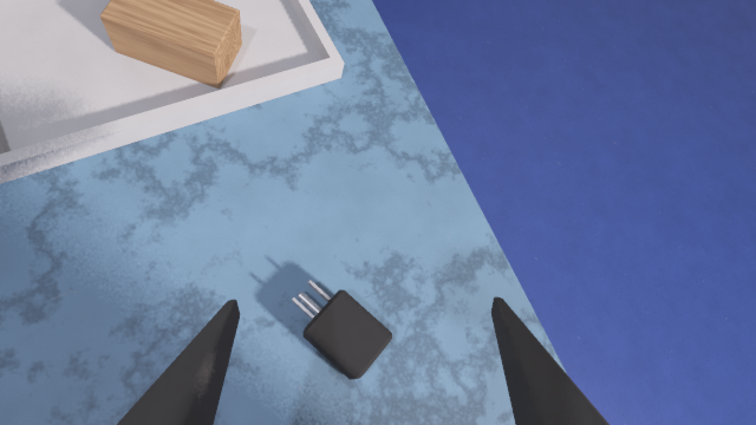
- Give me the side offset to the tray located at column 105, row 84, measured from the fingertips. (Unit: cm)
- Left: 16.2 cm
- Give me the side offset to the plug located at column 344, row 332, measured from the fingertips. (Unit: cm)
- Left: 1.3 cm
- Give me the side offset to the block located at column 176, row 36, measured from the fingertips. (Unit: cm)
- Left: 11.2 cm
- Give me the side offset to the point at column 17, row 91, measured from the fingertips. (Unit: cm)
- Left: 20.6 cm
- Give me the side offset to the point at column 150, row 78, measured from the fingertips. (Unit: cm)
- Left: 13.8 cm
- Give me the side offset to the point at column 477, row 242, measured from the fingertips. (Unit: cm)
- Right: 6.9 cm
